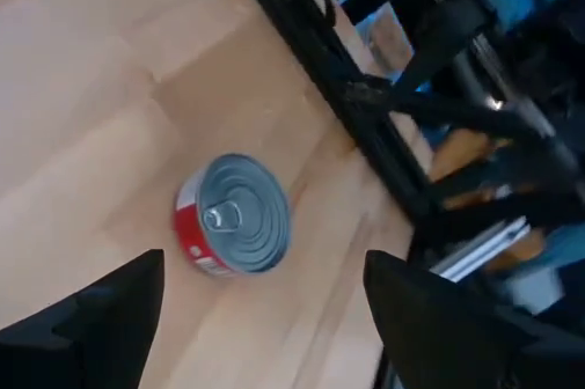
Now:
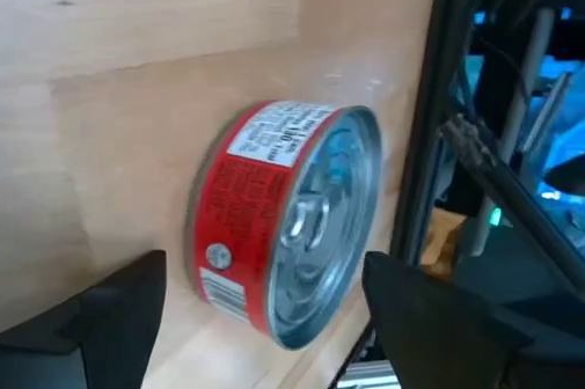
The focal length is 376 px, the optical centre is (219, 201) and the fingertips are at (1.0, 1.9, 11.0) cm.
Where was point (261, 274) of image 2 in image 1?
[211, 252]
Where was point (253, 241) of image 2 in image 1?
[195, 241]
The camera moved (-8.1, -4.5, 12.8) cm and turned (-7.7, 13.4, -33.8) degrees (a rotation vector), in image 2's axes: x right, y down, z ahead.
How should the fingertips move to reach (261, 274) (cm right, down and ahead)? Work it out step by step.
Same point in image 1: (211, 252)
Lens distortion: small
Without the rotation = (211, 252) rotated by (7.7, -13.4, 33.8) degrees = (113, 165)
Shift in x = 113 - 261 = -148 px
Pixels from centre = 113 - 219 = -106 px
Depth = (focal length * move right - pixels from centre * move ahead) / shift = (376 * (-8.1) - (-106) * 12.8) / (-148) = (-3045.6 - (-1356.8)) / (-148) = -1688.8 / (-148) = 11.4 cm
Right of the camera = (x - centre x) * depth / focal length = (261 - 219) * 11.4 / 376 = 1.3 cm
Down from the camera = (y - centre y) * depth / focal length = (274 - 201) * 11.4 / 376 = 2.2 cm
Offset = (right, down, depth) - fingertips = (1.3, 2.2, 11.4) - (1.0, 1.9, 11.0) = (0.3, 0.3, 0.4) cm
Would closing now pinch that exact spot? yes
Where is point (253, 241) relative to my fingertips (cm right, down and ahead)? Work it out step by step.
Same point in image 1: (195, 241)
Lens distortion: small
Without the rotation = (195, 241) rotated by (7.7, -13.4, 33.8) degrees = (104, 147)
Shift in x = 104 - 253 = -149 px
Pixels from centre = 104 - 219 = -115 px
Depth = (focal length * move right - pixels from centre * move ahead) / shift = (376 * (-8.1) - (-115) * 12.8) / (-149) = (-3045.6 - (-1472)) / (-149) = -1573.6 / (-149) = 10.6 cm
Right of the camera = (x - centre x) * depth / focal length = (253 - 219) * 10.6 / 376 = 1.0 cm
Down from the camera = (y - centre y) * depth / focal length = (241 - 201) * 10.6 / 376 = 1.1 cm
Offset = (right, down, depth) - fingertips = (1.0, 1.1, 10.6) - (1.0, 1.9, 11.0) = (0.0, -0.8, -0.4) cm
Would closing now pinch that exact spot? yes
